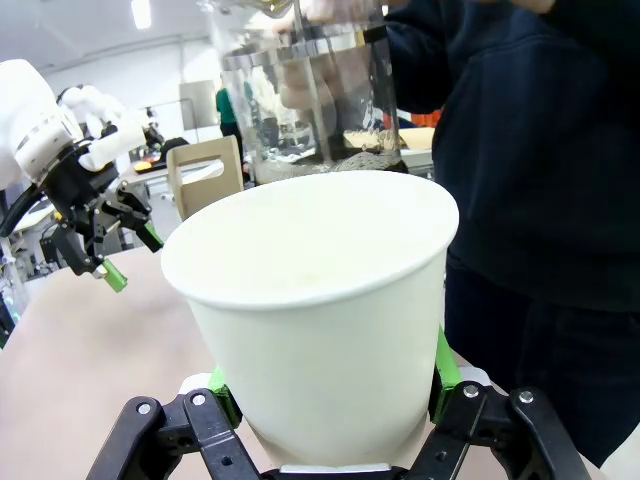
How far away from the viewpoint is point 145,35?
453.6 cm

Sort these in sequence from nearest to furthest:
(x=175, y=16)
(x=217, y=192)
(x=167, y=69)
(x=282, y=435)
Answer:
(x=282, y=435), (x=217, y=192), (x=175, y=16), (x=167, y=69)

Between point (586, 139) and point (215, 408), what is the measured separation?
0.296m

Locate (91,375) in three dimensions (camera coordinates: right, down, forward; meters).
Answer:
(-0.282, 0.157, 0.368)

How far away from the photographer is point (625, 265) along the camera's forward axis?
22.2cm

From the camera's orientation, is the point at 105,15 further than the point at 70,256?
Yes

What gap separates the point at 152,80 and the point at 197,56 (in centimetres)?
87.9

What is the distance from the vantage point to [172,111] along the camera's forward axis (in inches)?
216.30

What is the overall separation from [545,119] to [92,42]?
5.797 meters

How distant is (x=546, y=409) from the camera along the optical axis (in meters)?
0.081

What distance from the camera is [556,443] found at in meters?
0.068

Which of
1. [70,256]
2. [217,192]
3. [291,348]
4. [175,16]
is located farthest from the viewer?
[175,16]

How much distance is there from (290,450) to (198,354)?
0.341 meters

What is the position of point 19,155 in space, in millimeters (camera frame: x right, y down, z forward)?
(-338, -104, 299)

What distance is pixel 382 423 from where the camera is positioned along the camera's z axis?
9.2 centimetres

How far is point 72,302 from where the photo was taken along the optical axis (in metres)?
0.548

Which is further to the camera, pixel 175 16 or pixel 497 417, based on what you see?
pixel 175 16

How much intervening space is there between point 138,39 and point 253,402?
631.2 centimetres

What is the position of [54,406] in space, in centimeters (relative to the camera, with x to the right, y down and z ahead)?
(-30.8, 18.4, 31.2)

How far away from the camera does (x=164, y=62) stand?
523.7 cm

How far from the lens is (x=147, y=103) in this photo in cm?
533.2

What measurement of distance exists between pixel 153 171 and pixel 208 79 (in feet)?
15.163

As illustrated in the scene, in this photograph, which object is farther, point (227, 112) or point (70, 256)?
point (227, 112)
